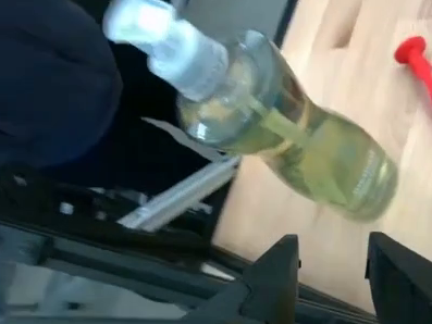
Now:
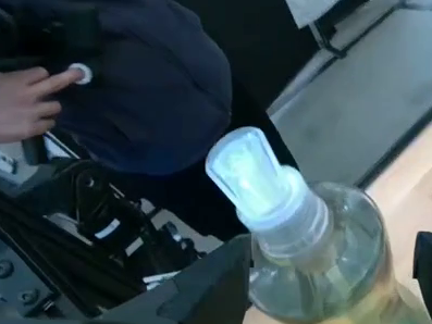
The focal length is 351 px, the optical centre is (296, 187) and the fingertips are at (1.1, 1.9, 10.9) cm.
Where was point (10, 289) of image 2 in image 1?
[10, 252]
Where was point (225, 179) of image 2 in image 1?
[131, 43]
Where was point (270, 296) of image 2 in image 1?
[209, 135]
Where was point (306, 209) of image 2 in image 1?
[204, 48]
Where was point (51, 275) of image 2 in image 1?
[37, 229]
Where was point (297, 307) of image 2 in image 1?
[229, 132]
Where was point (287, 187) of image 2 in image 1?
[181, 36]
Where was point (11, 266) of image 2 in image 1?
out of view
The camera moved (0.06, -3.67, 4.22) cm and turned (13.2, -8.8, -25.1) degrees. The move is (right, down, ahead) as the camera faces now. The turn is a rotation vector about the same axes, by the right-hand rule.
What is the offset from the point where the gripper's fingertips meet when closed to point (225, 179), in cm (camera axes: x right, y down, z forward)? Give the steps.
Match in image 1: (131, 43)
Lens distortion: small
Corrected for the turn = (131, 43) rotated by (-13.2, 8.8, 25.1) degrees = (251, 95)
Parallax in y = 95 - 179 = -84 px
Pixels from centre = 95 - 187 = -92 px
Depth = (focal length * move down - pixels from centre * move ahead) / parallax = (351 * (-3.67) - (-92) * 4.22) / (-84) = (-1288.17 - (-388.24)) / (-84) = -899.93 / (-84) = 10.7 cm
Right of the camera = (x - centre x) * depth / focal length = (225 - 296) * 10.7 / 351 = -2.2 cm
Down from the camera = (y - centre y) * depth / focal length = (179 - 187) * 10.7 / 351 = -0.2 cm
Offset = (right, down, depth) - fingertips = (-2.2, -0.2, 10.7) - (1.1, 1.9, 10.9) = (-3.3, -2.1, -0.2) cm
Between the fingers? no
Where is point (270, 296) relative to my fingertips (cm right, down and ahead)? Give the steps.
Match in image 1: (209, 135)
Lens distortion: small
Corrected for the turn = (209, 135) rotated by (-13.2, 8.8, 25.1) degrees = (276, 195)
Parallax in y = 195 - 296 = -101 px
Pixels from centre = 195 - 187 = 8 px
Depth = (focal length * move down - pixels from centre * move ahead) / parallax = (351 * (-3.67) - 8 * 4.22) / (-101) = (-1288.17 - 33.76) / (-101) = -1321.93 / (-101) = 13.1 cm
Right of the camera = (x - centre x) * depth / focal length = (270 - 296) * 13.1 / 351 = -1.0 cm
Down from the camera = (y - centre y) * depth / focal length = (296 - 187) * 13.1 / 351 = 4.1 cm
Offset = (right, down, depth) - fingertips = (-1.0, 4.1, 13.1) - (1.1, 1.9, 10.9) = (-2.1, 2.2, 2.2) cm
Between the fingers? no
